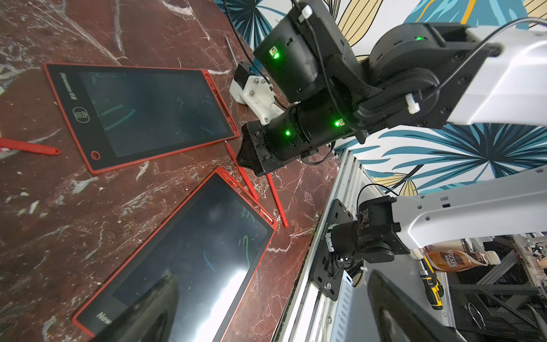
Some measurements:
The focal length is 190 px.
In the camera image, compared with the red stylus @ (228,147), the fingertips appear lower.
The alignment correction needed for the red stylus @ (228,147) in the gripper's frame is 8.0 centimeters to the left and 3.6 centimeters down.
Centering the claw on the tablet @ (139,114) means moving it 19.1 centimeters to the left and 3.0 centimeters up.
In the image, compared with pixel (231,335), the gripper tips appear higher.
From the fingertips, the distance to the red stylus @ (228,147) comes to 28.1 centimeters.
